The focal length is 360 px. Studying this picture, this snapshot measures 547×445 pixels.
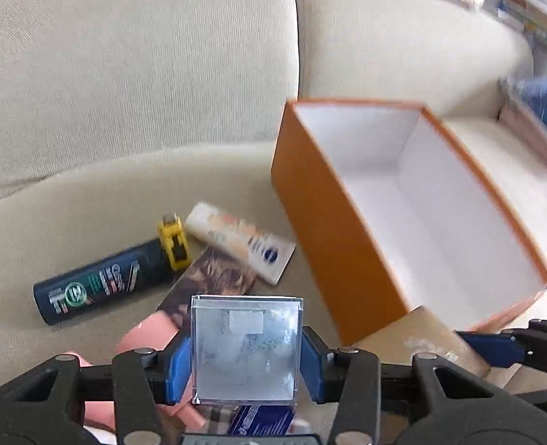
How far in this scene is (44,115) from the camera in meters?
0.379

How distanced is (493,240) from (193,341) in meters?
0.371

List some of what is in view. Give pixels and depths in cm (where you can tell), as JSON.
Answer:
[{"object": "yellow tape measure", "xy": [174, 244], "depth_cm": 30.1}, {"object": "white cream tube", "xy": [243, 242], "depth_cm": 34.9}, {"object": "clear plastic box", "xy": [246, 353]}, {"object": "brown picture box", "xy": [214, 278], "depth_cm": 31.2}, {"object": "dark shampoo bottle", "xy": [99, 283], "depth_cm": 27.4}]

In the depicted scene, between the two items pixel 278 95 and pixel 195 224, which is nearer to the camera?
pixel 195 224

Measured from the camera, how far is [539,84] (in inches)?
28.96

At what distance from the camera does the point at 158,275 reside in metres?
0.304

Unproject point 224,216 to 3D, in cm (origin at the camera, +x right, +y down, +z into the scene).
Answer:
(-5.0, -0.6, 36.1)

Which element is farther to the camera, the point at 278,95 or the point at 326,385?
the point at 278,95

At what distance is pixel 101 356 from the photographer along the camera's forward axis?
0.261 meters

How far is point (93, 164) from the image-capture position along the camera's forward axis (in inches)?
17.15

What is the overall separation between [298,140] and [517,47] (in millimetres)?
1050

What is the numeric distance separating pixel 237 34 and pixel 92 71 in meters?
0.214

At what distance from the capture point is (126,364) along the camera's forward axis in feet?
0.273

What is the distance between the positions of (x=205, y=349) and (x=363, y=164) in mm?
418

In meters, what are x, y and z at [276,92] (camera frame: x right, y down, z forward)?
(0.006, -0.207, 0.544)

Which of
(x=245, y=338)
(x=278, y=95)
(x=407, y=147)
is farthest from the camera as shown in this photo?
(x=278, y=95)

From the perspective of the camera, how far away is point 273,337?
120mm

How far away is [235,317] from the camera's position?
0.120 metres
